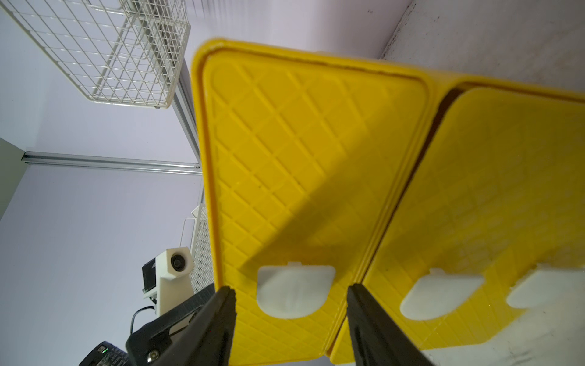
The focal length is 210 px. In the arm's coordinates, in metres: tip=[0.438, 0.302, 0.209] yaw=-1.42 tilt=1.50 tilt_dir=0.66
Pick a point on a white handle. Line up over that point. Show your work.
White handle: pixel (295, 294)
Where the gripper would land: (316, 296)
Gap right in the image ~ -0.001 m
Gap up in the image ~ 0.000 m
Image right, in the arm's axes = (cos(yaw), sin(yaw)) = (cos(-1.42), sin(-1.42)) = (0.150, -0.989)
Image up, in the arm's axes = (-sin(yaw), cos(yaw)) = (0.989, 0.150)
Move = gap right * image right + gap up * image up = -0.001 * (0.150, -0.989) + 0.000 * (0.989, 0.150) = (0.000, 0.001) m
New position = tip + move = (0.438, 0.302) + (0.000, 0.001) = (0.438, 0.303) m
Distance to move = sqrt(0.000**2 + 0.001**2) = 0.001 m
Lined up to begin with (within 0.02 m)? 0.001 < 0.02, so yes
